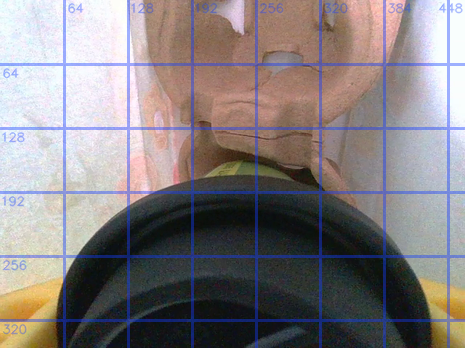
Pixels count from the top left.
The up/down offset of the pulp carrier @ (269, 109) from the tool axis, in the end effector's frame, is 0.05m up.
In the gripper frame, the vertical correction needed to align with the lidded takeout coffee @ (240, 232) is 0.03m up.
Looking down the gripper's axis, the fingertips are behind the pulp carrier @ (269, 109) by 0.04m.
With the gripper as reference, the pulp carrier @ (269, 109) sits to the right.
